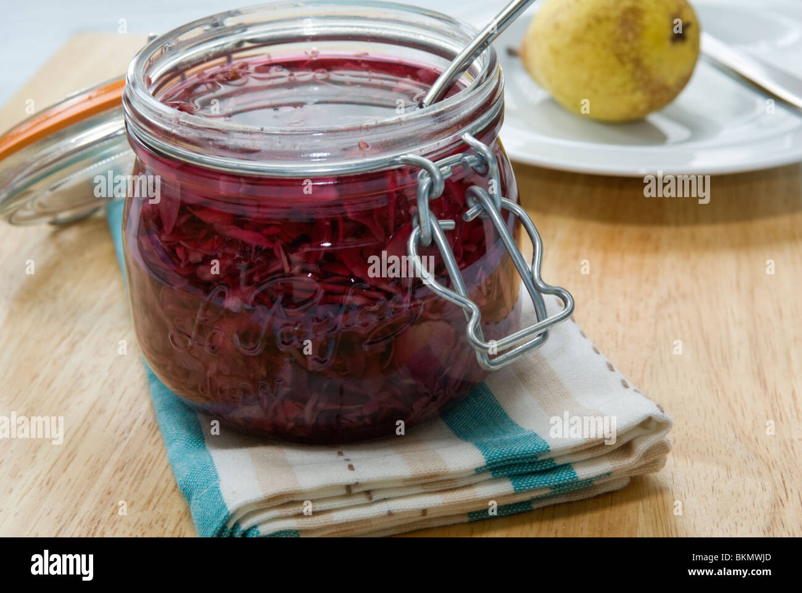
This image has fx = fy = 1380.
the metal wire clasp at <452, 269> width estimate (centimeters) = 3.3
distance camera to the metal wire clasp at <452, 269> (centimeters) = 35.7
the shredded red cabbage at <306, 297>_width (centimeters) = 10.5
